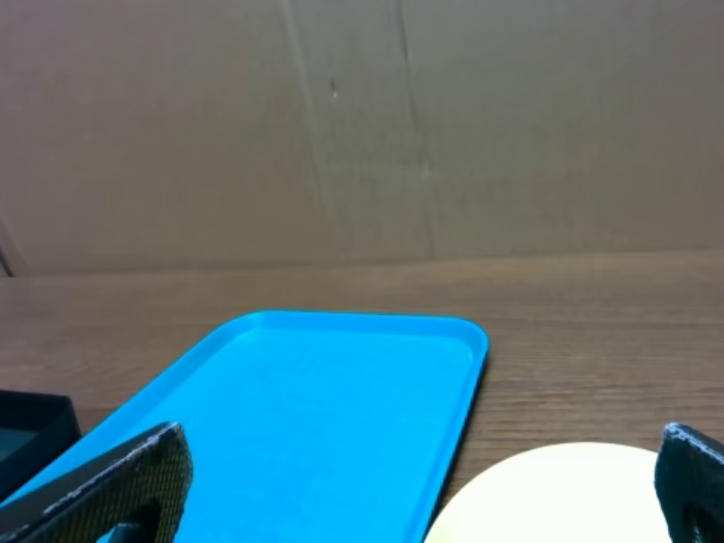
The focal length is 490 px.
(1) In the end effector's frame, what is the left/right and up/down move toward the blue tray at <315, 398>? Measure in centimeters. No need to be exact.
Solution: 9 centimeters to the left / 20 centimeters down.
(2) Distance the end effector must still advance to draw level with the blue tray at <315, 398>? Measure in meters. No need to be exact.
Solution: 0.26 meters.
